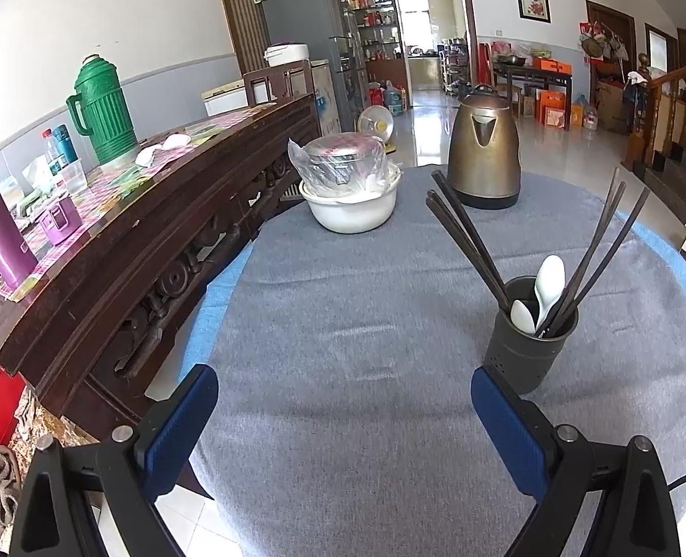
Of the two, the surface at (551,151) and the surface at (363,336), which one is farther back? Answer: The surface at (551,151)
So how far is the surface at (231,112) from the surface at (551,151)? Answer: 2.757 meters
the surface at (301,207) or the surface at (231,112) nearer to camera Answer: The surface at (301,207)
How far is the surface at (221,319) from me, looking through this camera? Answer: 0.422 meters
